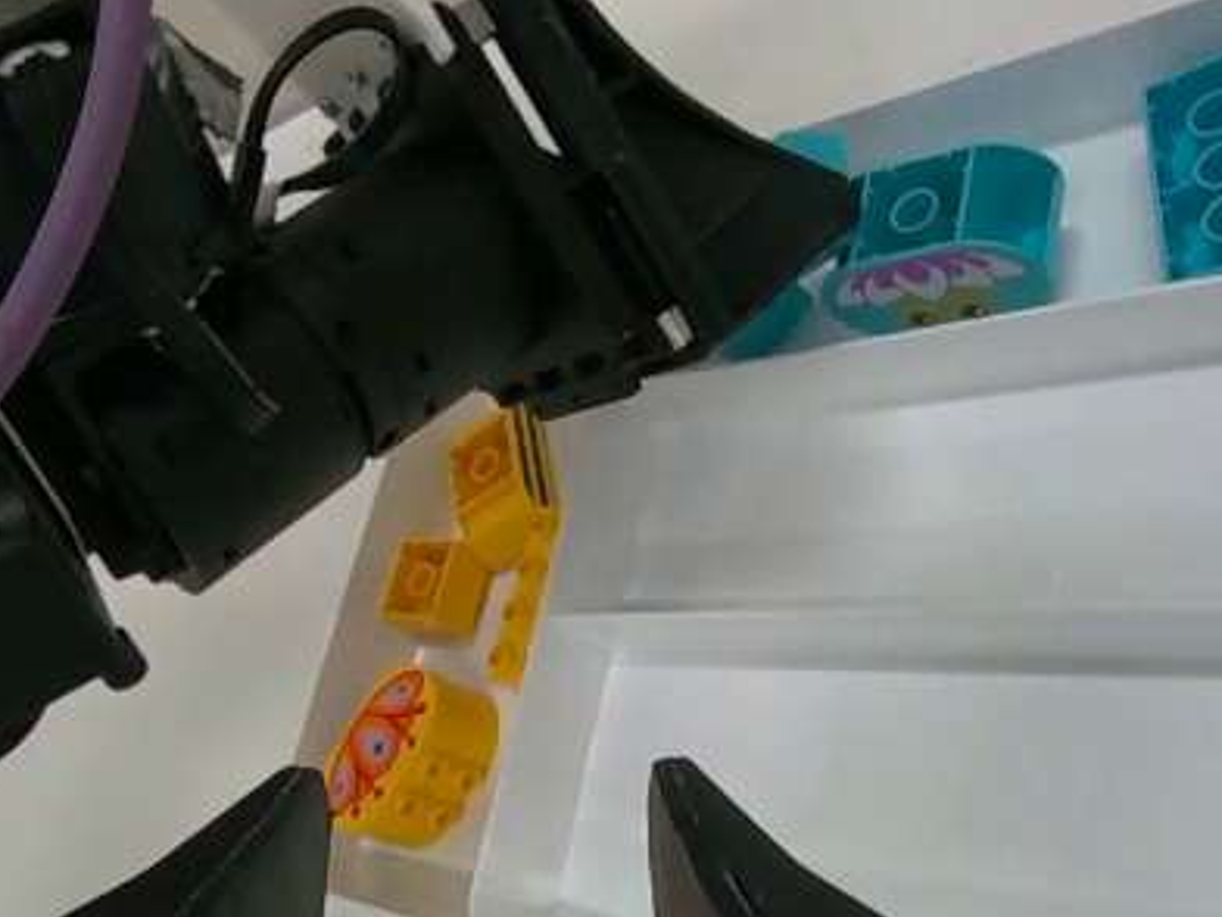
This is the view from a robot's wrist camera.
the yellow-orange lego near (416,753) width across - 4.8 cm
